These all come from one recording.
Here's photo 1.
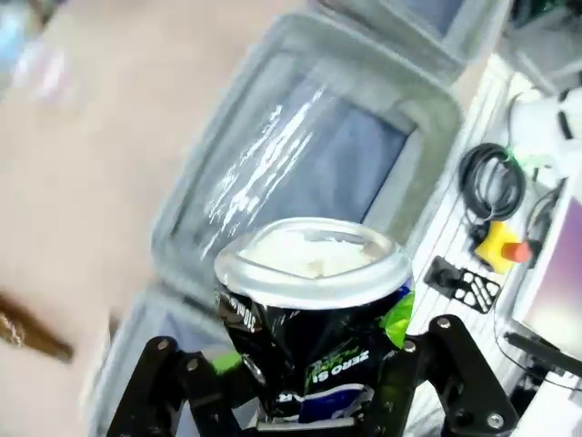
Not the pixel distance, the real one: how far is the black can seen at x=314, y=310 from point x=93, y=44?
44.6 centimeters
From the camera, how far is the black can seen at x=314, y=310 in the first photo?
9.0 centimeters
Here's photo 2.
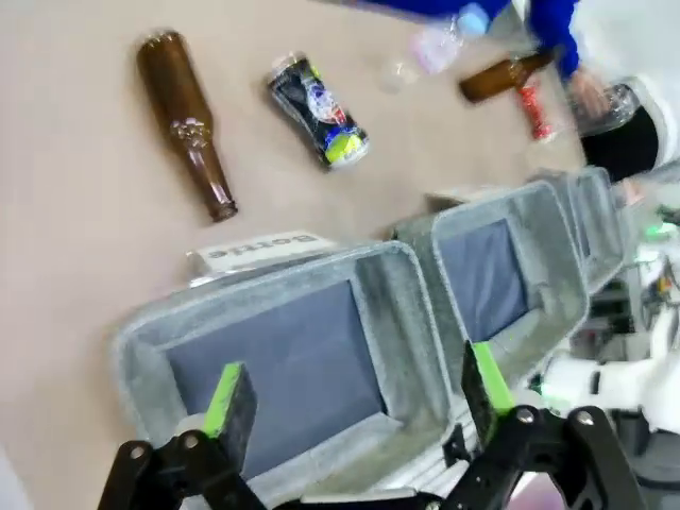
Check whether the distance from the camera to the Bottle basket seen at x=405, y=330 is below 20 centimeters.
no
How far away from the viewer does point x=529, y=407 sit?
9.2 centimeters
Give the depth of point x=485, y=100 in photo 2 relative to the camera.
57.1 centimeters
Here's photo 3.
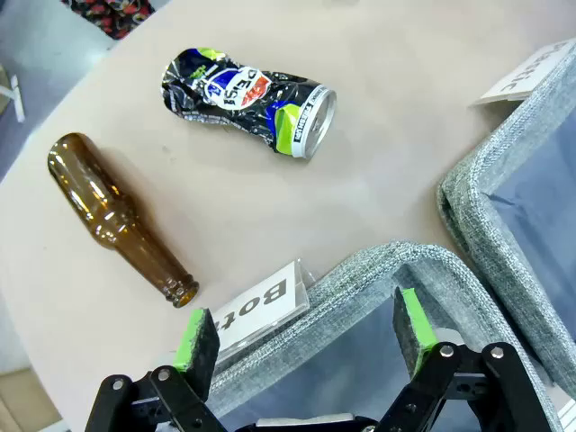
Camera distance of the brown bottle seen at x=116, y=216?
23.1 centimeters
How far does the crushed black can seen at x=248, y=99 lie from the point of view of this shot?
22.0 centimeters
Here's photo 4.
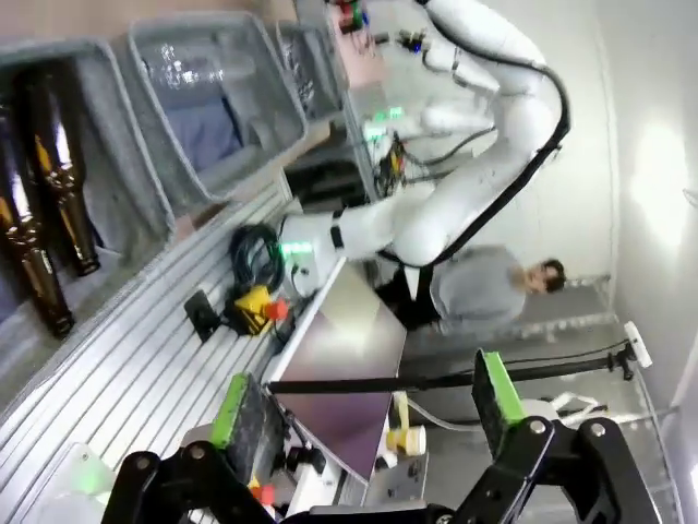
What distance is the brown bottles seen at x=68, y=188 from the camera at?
27.1 centimeters
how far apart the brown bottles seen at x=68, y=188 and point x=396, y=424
114.9 centimeters
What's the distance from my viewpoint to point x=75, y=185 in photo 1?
34.2 centimeters
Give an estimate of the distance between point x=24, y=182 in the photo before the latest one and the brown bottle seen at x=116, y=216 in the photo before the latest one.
21.3 centimeters
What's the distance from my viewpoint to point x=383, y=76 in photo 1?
33.9 centimeters
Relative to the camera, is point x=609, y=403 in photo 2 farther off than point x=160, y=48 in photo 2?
yes
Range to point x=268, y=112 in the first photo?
36.8 centimeters
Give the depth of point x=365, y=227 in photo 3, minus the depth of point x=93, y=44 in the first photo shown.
-9.1 centimeters
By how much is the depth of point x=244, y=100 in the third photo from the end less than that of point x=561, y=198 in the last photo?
264.2 centimeters
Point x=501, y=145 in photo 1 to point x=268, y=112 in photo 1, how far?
49.1 centimeters
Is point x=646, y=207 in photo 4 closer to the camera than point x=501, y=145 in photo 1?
no
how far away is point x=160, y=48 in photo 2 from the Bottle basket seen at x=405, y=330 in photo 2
36.9 centimeters
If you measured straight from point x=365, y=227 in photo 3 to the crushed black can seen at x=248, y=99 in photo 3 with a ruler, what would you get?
12.8 centimeters
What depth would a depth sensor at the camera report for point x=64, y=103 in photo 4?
26.4 centimeters
